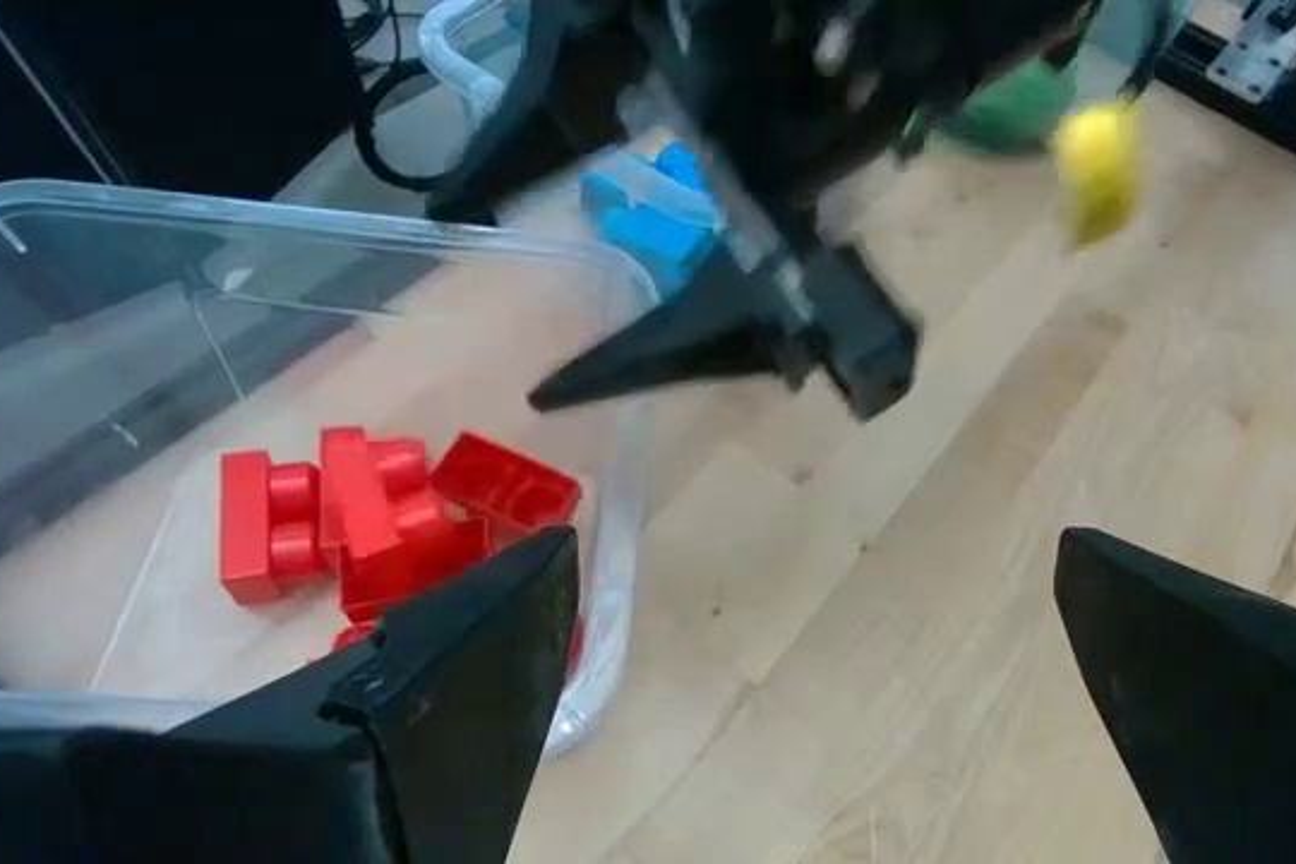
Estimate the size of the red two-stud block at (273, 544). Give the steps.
Physical span ≈ 6.2 cm
Edges: (273, 466), (273, 598)
Span in the image = 598 − 466 = 132 px
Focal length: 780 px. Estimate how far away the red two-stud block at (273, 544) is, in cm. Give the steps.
Depth = focal length × physical span ÷ span in the image = 780 × 6.2 ÷ 132 = 36.6 cm
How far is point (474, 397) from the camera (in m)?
0.435
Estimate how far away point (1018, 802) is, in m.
0.362
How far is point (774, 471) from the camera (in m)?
0.435
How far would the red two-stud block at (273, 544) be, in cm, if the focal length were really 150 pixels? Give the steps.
Depth = focal length × physical span ÷ span in the image = 150 × 6.2 ÷ 132 = 7.0 cm
